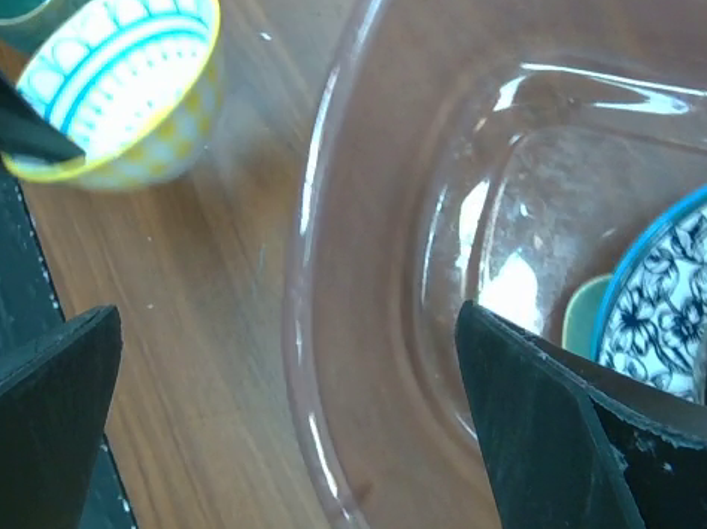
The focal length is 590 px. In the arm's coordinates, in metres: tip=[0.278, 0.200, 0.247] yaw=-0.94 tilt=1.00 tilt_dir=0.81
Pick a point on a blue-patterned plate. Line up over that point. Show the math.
Blue-patterned plate: pixel (679, 270)
Going straight down, the gripper lands at: (389, 309)
Error right in the image ≈ 0.141 m
Error up in the image ≈ 0.018 m
Image right, in the arm's axes = (cos(yaw), sin(yaw)) = (cos(-0.94), sin(-0.94)) = (0.590, -0.808)
Image up, in the arm's axes = (-sin(yaw), cos(yaw)) = (0.808, 0.590)
Move = error right × image right + error up × image up = 0.141 × (0.590, -0.808) + 0.018 × (0.808, 0.590) = (0.098, -0.103) m
Target = tip + move = (0.278, 0.200) + (0.098, -0.103) = (0.376, 0.097) m
Length of the move = √(0.098² + (-0.103)²) = 0.142 m
Already lined up (within 0.02 m)? 0.142 ≥ 0.02, so no
